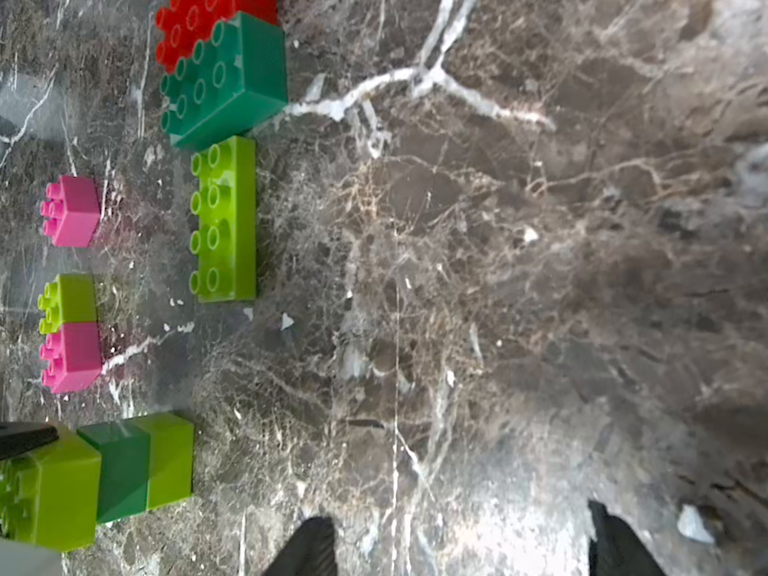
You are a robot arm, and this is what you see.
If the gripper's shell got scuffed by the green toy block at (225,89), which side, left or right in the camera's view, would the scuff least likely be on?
Right

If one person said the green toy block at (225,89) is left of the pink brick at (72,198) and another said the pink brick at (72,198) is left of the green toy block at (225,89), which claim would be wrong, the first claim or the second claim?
The first claim

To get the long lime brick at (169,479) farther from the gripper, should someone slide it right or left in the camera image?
Left

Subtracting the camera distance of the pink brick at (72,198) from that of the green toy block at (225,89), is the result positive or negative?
Negative

